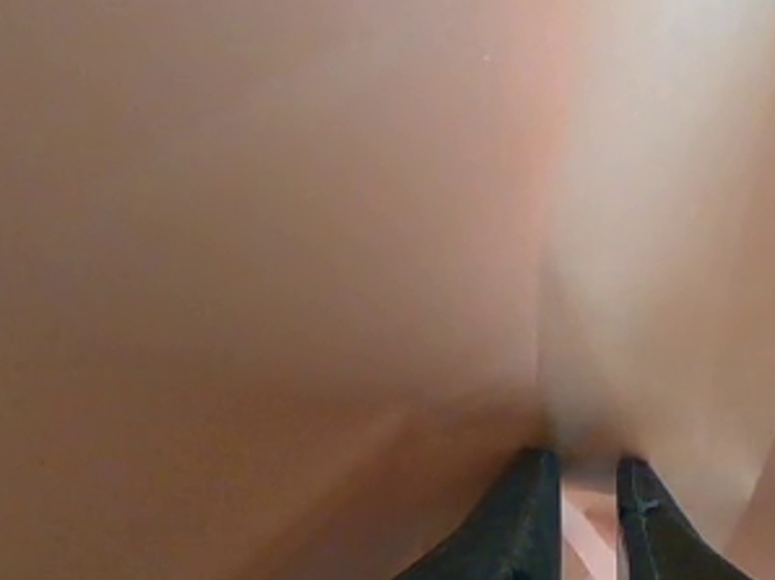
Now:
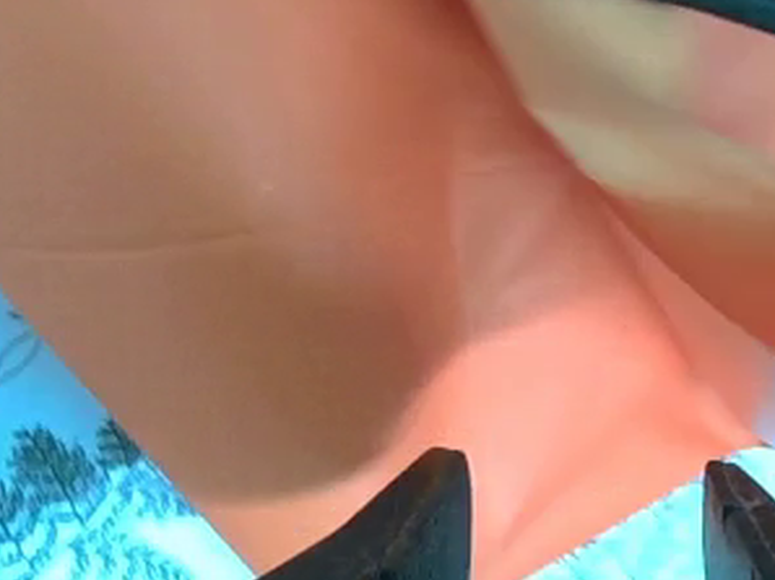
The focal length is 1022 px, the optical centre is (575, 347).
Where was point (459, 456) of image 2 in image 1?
moved
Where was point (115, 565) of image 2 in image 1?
out of view
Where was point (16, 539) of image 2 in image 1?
out of view
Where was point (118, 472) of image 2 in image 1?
out of view
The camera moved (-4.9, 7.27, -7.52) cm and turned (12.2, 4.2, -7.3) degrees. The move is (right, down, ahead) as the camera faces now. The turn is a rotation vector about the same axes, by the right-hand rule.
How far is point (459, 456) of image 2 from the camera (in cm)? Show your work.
In image 1: it moved, so can't triangulate
Estimated depth ~ 14.6 cm
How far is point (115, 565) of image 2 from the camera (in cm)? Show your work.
In image 1: out of view, so can't triangulate
Estimated depth ~ 15.5 cm
